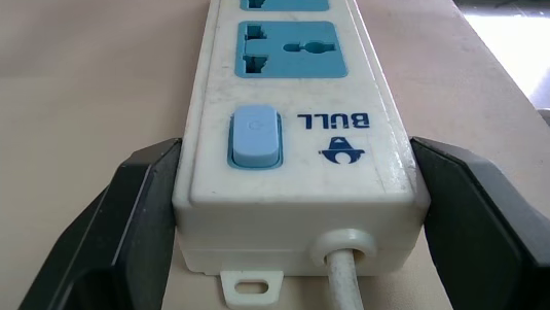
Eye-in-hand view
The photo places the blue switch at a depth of 0.10 m.
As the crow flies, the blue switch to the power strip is 0.02 m.
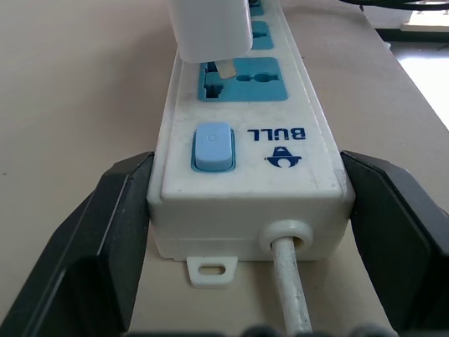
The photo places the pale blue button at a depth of 0.10 m.
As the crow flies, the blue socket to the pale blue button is 0.05 m.
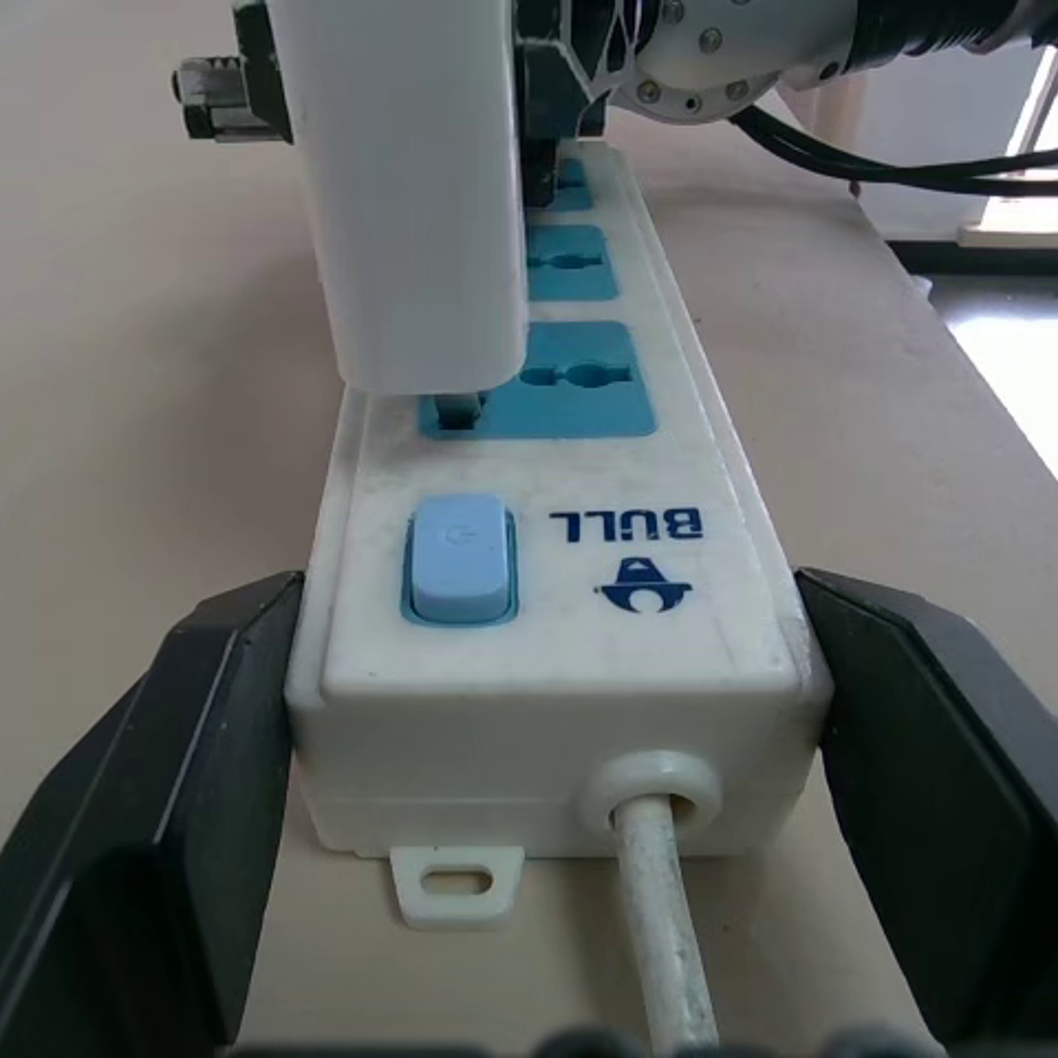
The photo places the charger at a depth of 0.09 m.
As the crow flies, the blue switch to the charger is 0.04 m.
